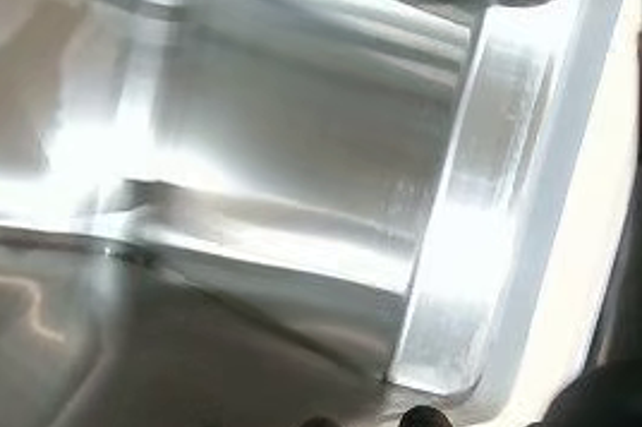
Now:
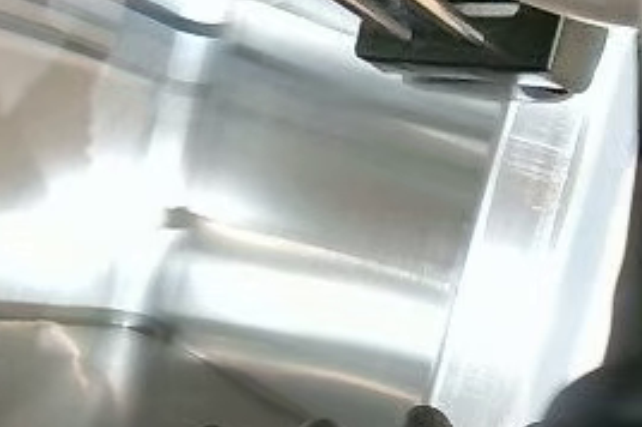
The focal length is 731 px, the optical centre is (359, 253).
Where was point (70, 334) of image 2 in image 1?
[53, 261]
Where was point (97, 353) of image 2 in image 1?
[80, 280]
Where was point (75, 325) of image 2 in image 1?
[57, 251]
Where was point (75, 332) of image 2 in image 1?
[57, 258]
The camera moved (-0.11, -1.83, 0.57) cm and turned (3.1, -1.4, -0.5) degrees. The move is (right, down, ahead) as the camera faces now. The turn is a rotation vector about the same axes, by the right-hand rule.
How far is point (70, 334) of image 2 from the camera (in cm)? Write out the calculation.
Match in image 1: (53, 261)
Lens distortion: small
Corrected for the turn = (53, 261) rotated by (-3.1, 1.4, 0.5) degrees = (73, 298)
Shift in y = 298 - 334 = -36 px
Pixels from centre = 298 - 253 = 45 px
Depth = (focal length * move down - pixels from centre * move ahead) / shift = (731 * (-1.83) - 45 * 0.57) / (-36) = (-1337.73 - 25.65) / (-36) = -1363.38 / (-36) = 37.9 cm
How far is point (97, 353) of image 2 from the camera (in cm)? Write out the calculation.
Match in image 1: (80, 280)
Lens distortion: small
Corrected for the turn = (80, 280) rotated by (-3.1, 1.4, 0.5) degrees = (99, 317)
Shift in y = 317 - 353 = -36 px
Pixels from centre = 317 - 253 = 64 px
Depth = (focal length * move down - pixels from centre * move ahead) / shift = (731 * (-1.83) - 64 * 0.57) / (-36) = (-1337.73 - 36.48) / (-36) = -1374.21 / (-36) = 38.2 cm
